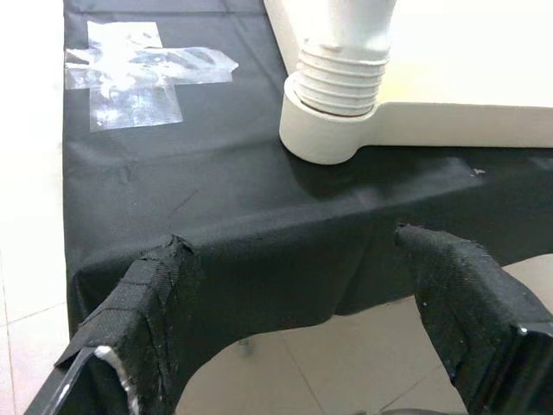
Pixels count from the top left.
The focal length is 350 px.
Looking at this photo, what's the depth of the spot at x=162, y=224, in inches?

7.5 in

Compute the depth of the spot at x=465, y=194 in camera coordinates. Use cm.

24.5 cm

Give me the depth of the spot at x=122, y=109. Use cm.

24.6 cm

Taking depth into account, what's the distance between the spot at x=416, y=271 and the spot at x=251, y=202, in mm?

128 mm

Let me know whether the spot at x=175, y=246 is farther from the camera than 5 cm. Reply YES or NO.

YES

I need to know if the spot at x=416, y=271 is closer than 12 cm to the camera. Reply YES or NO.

YES

